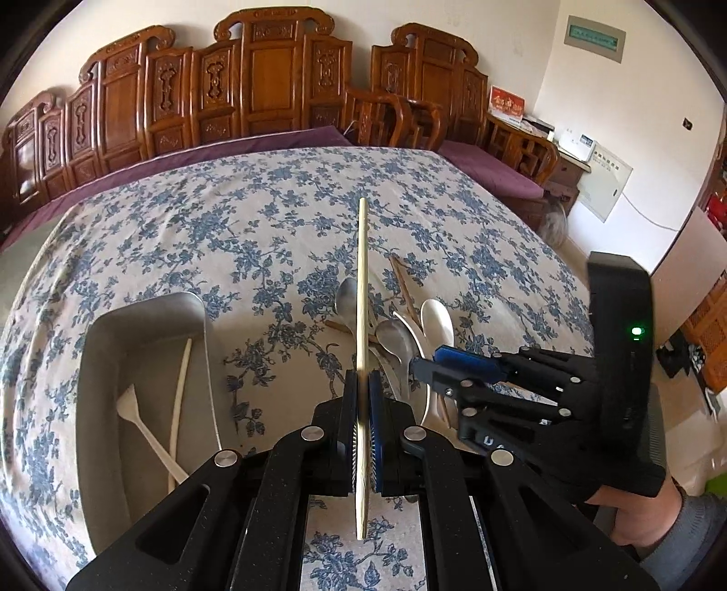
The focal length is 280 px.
What distance is the spot at pixel (201, 373) from the camera at?
=> 20.1 cm.
How far off is the spot at pixel (513, 127) from whoever took this picture?
=> 107.6 cm.
Which one is less deep in the scene, the spot at pixel (342, 543) or the spot at pixel (210, 167)?
=> The spot at pixel (342, 543).
Let me know the depth of the spot at pixel (390, 455).
=> 7.4 cm.
What's the z-distance of the spot at pixel (197, 214) from the camera?
=> 35.0 cm.
quick q: the spot at pixel (458, 282) under 50 cm from the cam? Return a boolean.
=> True
